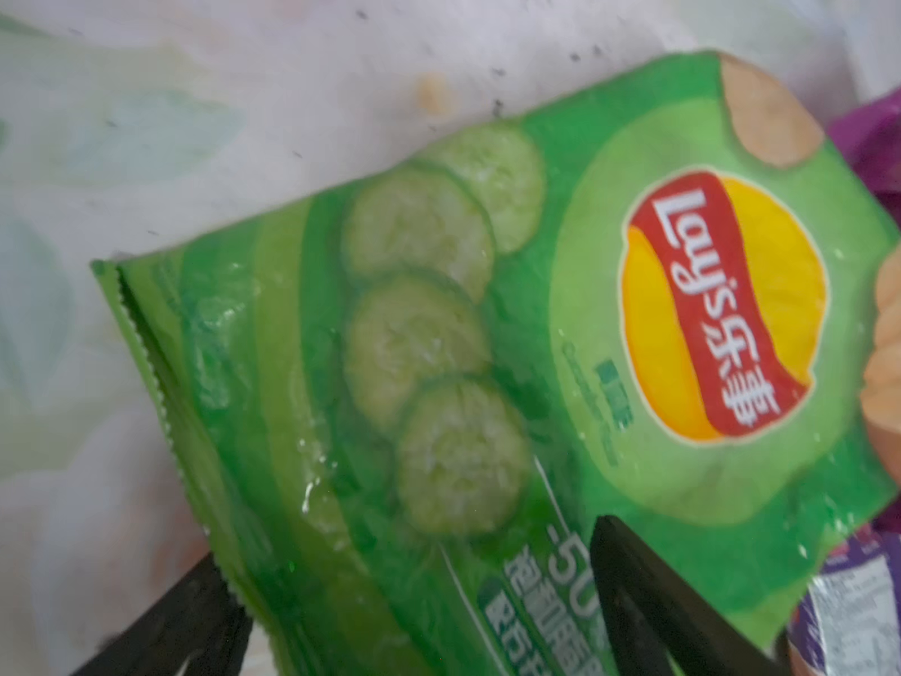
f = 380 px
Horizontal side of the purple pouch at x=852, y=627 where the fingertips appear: left
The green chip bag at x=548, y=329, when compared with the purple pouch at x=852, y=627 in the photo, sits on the left.
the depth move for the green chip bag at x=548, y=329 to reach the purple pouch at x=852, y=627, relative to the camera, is farther
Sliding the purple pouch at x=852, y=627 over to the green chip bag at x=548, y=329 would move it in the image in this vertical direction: up.
